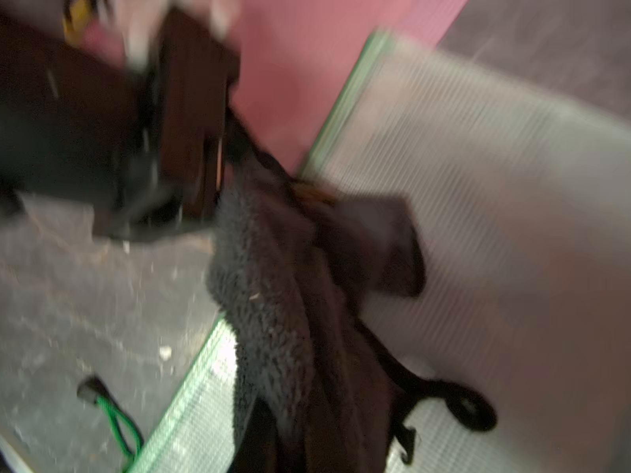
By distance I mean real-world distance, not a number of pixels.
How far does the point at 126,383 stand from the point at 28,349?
0.089m

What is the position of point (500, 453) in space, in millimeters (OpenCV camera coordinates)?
(103, 113, 159)

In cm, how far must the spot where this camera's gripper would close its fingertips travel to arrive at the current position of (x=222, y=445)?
11.9

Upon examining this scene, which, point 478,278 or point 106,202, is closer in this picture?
point 106,202

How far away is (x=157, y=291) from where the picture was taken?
0.185 metres

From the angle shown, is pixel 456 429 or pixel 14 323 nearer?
pixel 456 429

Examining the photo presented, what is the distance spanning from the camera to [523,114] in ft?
0.604

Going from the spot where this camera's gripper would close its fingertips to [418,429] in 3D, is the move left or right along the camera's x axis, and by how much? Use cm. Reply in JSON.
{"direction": "right", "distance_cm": 6.8}

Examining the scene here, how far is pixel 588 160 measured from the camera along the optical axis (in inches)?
7.00

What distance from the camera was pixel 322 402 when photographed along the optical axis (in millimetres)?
77

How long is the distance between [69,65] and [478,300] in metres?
0.219

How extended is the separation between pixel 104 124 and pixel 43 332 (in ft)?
0.662

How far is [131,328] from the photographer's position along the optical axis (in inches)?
7.21

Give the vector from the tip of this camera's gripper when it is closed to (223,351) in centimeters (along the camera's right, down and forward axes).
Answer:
(-5.6, 2.3, 8.2)

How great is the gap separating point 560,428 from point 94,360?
298mm

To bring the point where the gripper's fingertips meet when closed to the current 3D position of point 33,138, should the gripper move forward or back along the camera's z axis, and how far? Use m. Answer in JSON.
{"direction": "back", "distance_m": 0.023}

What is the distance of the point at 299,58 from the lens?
0.661 feet

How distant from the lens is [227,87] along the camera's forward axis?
10.4 cm

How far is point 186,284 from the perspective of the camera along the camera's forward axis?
0.185m

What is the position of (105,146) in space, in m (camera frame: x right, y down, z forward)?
(-0.073, -0.029, 0.085)

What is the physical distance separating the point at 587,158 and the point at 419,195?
0.100 meters

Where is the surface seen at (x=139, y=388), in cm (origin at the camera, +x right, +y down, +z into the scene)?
(-12.5, 10.0, 17.7)

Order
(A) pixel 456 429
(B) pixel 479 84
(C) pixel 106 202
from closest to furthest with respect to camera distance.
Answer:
(C) pixel 106 202 < (A) pixel 456 429 < (B) pixel 479 84

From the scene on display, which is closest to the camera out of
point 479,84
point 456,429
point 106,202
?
point 106,202

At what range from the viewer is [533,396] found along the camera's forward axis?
0.162m

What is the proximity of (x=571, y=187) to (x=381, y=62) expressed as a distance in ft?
0.465

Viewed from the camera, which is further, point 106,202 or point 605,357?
point 605,357
